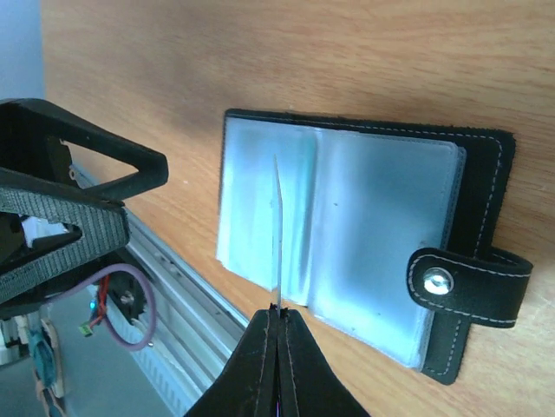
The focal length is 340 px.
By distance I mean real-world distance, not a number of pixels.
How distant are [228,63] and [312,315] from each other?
0.521 ft

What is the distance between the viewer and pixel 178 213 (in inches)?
10.95

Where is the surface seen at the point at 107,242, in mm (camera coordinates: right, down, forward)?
(-60, 13, 122)

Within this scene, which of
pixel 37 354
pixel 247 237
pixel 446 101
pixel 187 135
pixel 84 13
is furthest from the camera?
pixel 37 354

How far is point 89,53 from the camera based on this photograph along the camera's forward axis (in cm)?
35.7

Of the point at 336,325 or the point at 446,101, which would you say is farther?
the point at 336,325

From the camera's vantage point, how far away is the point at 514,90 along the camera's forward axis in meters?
0.11

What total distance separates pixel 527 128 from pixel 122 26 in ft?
1.04

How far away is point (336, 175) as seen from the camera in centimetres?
15.9

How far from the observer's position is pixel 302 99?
176 millimetres

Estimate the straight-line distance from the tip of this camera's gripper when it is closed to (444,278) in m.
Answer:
0.06

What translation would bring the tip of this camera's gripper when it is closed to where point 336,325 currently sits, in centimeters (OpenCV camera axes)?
(3.0, 2.5, 7.4)

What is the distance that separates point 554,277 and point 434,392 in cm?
7.2

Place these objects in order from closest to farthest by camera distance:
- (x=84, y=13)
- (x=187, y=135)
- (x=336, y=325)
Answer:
(x=336, y=325), (x=187, y=135), (x=84, y=13)

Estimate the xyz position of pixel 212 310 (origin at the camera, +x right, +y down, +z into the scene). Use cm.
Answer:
(-5.1, 8.5, 27.7)

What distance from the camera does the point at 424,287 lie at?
11.8 centimetres

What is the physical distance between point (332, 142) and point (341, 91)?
2.4 cm

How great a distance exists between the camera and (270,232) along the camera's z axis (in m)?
0.19

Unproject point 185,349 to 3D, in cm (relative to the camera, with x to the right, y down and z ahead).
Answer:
(-8.0, 12.7, 30.2)

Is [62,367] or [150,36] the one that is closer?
[150,36]

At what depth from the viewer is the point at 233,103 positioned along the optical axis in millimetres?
212

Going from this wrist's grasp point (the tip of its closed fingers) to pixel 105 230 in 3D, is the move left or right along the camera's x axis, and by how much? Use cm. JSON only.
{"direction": "left", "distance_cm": 6.0}

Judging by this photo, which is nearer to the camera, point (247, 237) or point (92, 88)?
point (247, 237)

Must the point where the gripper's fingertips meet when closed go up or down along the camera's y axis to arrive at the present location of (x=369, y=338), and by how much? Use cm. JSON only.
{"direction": "down", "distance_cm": 2.7}

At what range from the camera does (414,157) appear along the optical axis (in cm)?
13.3

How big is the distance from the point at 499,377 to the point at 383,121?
0.365 feet

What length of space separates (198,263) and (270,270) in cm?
9.5
